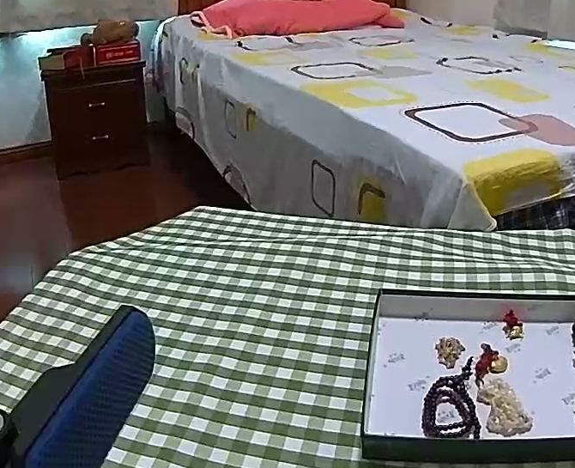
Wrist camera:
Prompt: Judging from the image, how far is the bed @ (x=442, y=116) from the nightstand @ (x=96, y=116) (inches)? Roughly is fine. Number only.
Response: 64

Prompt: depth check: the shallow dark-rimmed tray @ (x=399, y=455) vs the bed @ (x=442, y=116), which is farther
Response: bed

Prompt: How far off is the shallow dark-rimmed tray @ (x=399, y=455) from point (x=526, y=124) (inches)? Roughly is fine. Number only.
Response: 32

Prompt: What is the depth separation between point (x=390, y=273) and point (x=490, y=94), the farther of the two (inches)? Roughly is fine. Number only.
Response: 21

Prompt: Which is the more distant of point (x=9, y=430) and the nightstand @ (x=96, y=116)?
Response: nightstand @ (x=96, y=116)

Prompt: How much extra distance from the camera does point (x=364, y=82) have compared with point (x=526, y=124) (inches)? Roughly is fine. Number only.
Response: 11

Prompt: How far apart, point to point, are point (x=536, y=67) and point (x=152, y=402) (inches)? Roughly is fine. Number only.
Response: 62

